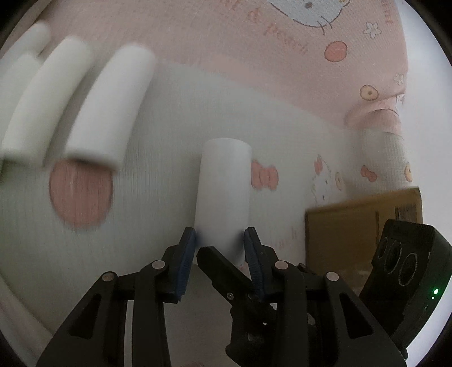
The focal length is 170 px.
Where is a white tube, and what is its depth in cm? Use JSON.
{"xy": [224, 192], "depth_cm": 12.4}
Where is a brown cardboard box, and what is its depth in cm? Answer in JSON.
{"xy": [358, 225], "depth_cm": 17.9}
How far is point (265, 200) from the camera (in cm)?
20.6
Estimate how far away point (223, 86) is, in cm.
19.7
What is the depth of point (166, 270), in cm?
7.2
